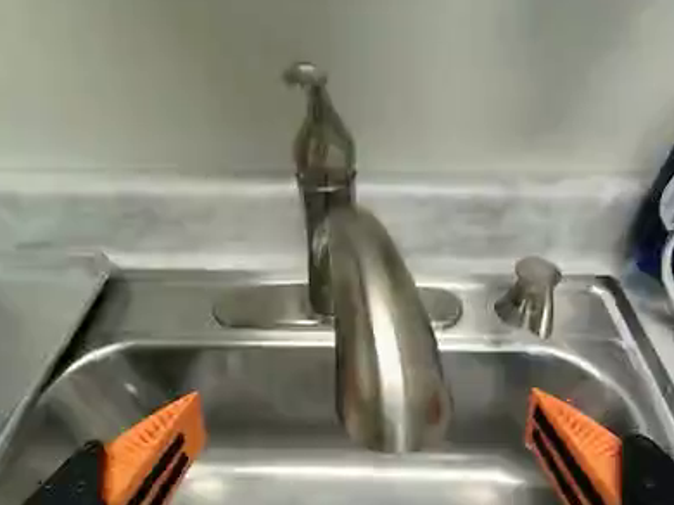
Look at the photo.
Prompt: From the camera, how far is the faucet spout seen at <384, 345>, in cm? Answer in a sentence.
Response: The range from the camera to the faucet spout seen at <384, 345> is 16.5 cm.

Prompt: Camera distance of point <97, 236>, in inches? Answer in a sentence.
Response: In camera coordinates, point <97, 236> has a depth of 19.5 in.

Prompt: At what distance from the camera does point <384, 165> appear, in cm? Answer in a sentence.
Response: In this image, the depth of point <384, 165> is roughly 44.3 cm.

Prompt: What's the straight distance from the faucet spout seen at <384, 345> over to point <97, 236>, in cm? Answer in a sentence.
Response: The actual distance between the faucet spout seen at <384, 345> and point <97, 236> is close to 44.5 cm.

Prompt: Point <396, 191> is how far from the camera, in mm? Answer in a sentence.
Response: The range from the camera to point <396, 191> is 438 mm.

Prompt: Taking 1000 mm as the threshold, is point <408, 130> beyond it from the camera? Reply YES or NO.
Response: NO

